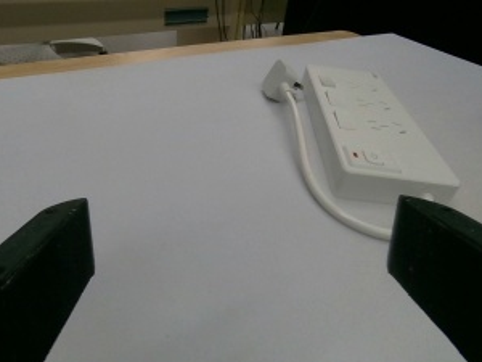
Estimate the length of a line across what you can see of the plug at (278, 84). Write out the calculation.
Real span ≈ 3.6 cm
Edges: (267, 96), (292, 71)
Span in the image = sqrt((292 - 267)^2 + (96 - 71)^2) = 35 px
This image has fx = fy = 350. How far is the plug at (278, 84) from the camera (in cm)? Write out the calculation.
Distance = focal length * real span / span in the image = 350 * 3.6 / 35 = 36.0 cm
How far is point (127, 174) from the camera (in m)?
0.27
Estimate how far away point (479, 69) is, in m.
0.52
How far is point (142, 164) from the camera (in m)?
0.28
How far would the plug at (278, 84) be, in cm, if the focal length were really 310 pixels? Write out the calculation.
Distance = focal length * real span / span in the image = 310 * 3.6 / 35 = 31.9 cm
